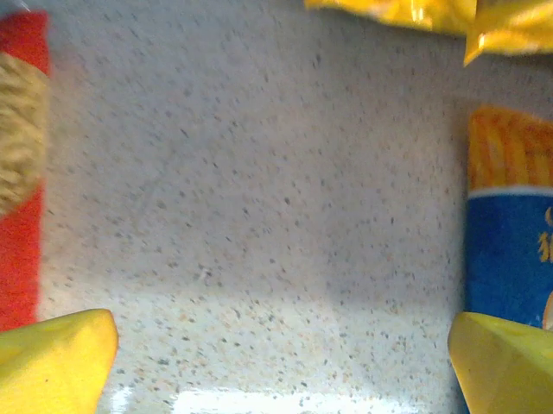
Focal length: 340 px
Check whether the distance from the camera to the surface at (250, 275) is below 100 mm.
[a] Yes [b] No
[b] No
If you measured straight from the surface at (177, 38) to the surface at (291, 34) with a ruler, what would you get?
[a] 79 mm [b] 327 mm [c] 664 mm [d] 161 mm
[a] 79 mm
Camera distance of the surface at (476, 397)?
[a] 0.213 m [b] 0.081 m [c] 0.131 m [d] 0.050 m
[b] 0.081 m
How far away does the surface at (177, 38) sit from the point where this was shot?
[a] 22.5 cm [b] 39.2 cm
[a] 22.5 cm
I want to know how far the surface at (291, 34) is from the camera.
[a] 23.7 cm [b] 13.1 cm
[a] 23.7 cm
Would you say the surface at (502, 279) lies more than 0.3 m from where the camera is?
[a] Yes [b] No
[b] No
